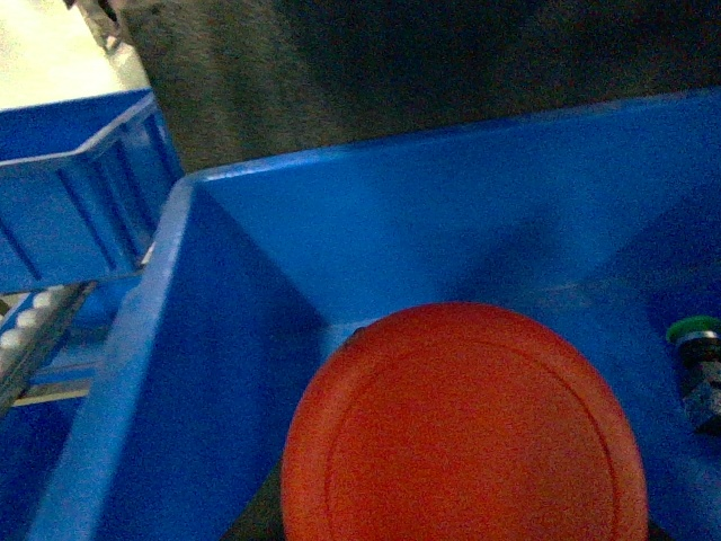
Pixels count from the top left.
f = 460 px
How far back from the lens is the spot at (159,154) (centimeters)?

about 72.9 centimeters

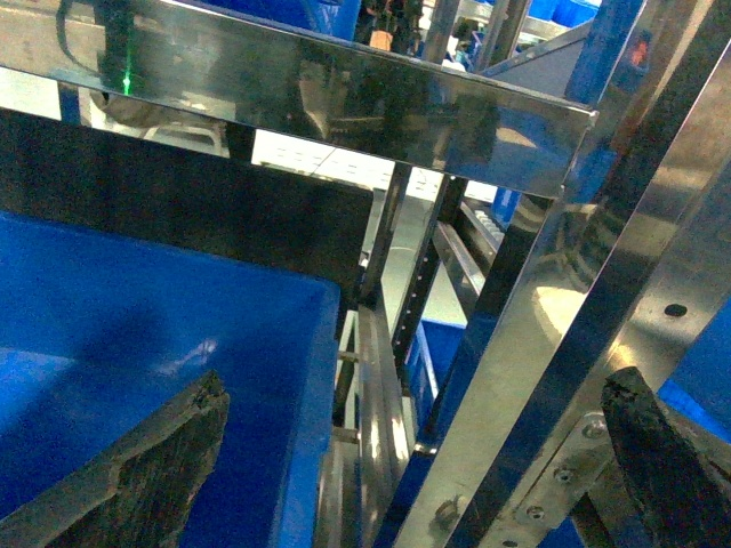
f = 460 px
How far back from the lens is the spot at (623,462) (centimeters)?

about 9.2 centimeters

